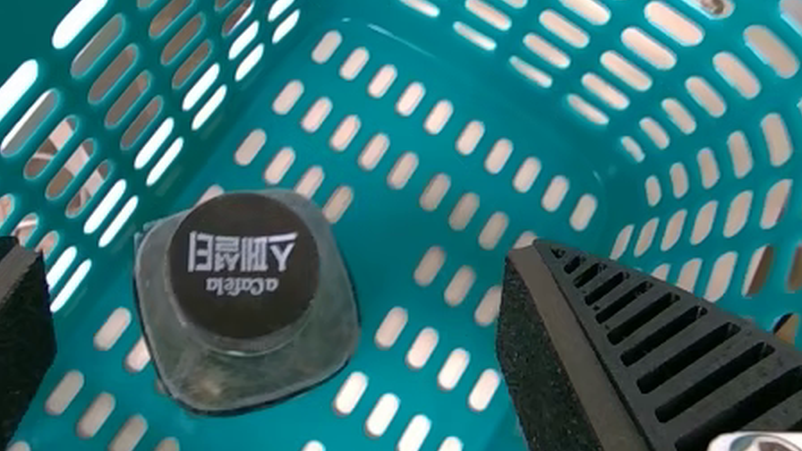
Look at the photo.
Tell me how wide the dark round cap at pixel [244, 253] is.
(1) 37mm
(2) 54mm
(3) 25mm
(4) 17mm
(1)
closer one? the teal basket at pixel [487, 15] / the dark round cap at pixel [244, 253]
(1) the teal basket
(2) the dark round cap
(2)
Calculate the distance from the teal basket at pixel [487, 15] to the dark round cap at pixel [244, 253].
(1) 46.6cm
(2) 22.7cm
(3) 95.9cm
(2)
